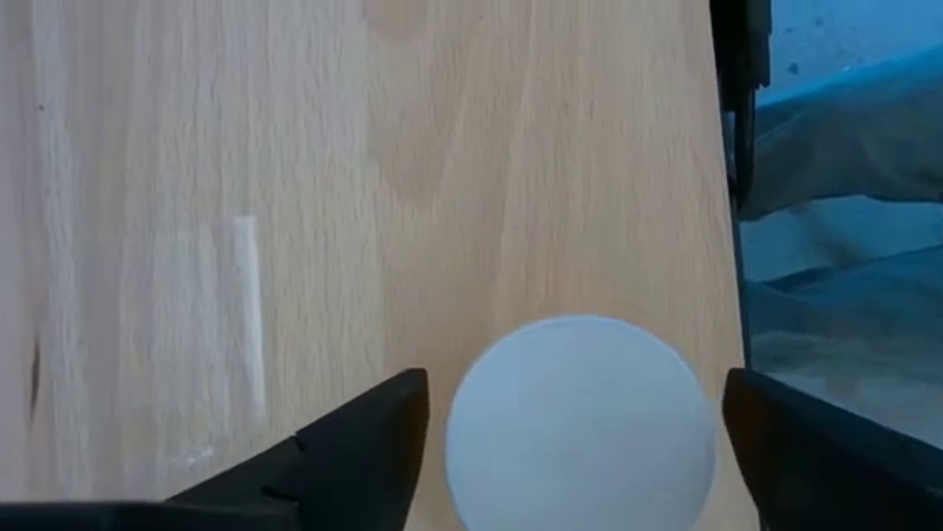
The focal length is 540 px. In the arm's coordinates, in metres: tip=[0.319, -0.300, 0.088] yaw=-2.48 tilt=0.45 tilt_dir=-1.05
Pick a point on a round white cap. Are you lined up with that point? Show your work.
Round white cap: at (579, 451)
Going straight down, the gripper lands at: (573, 399)
Gap right in the picture ~ -0.002 m
Gap up in the picture ~ -0.007 m
Picture right, in the arm's axes = (cos(yaw), sin(yaw)) = (cos(-2.48), sin(-2.48)) = (-0.789, -0.614)
Picture up, in the arm's axes = (-sin(yaw), cos(yaw)) = (0.614, -0.789)
Move = gap right * picture right + gap up * picture up = -0.002 * (-0.789, -0.614) + (-0.007) * (0.614, -0.789) = (-0.003, 0.007) m
Goal = tip + move = (0.319, -0.300) + (-0.003, 0.007) = (0.316, -0.293) m
Distance to move = sqrt((-0.003)**2 + 0.007**2) = 0.008 m
Lined up (within 0.02 m)? 0.008 < 0.02, so yes
